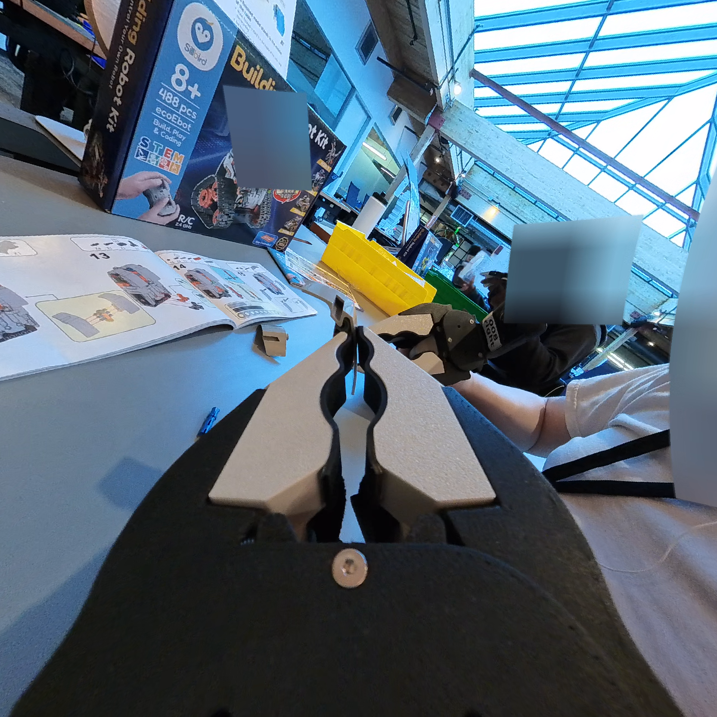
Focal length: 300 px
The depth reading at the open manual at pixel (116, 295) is 22.8 cm.
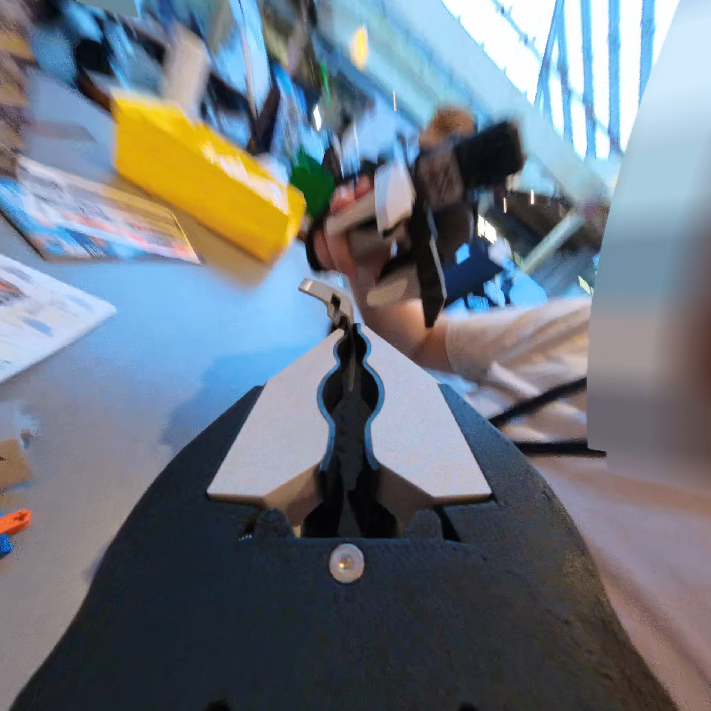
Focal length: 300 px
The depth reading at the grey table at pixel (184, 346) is 31.0 cm.
